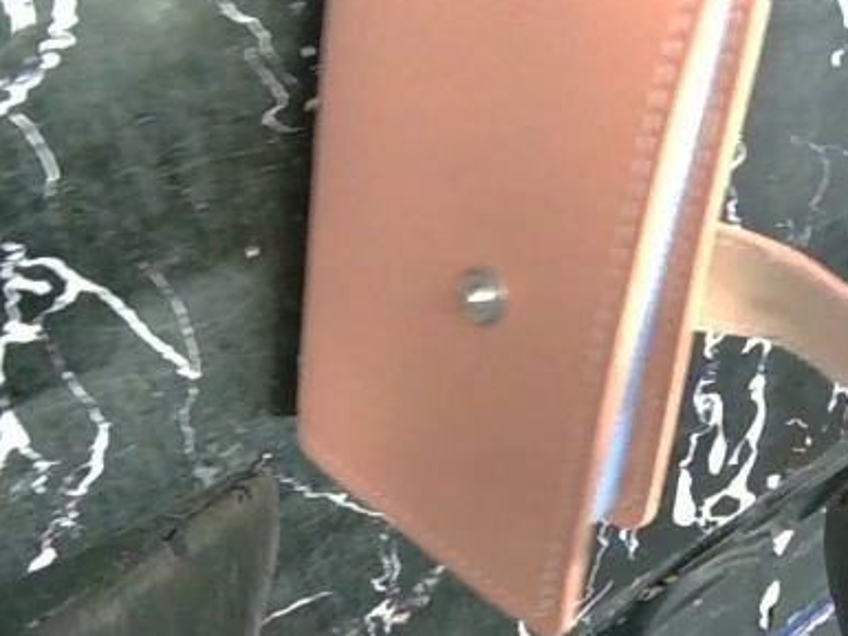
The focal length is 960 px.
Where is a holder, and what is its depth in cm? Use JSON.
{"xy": [516, 265], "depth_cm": 14.5}
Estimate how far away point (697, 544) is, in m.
0.334
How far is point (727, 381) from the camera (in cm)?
29.9
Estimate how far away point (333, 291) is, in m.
0.175
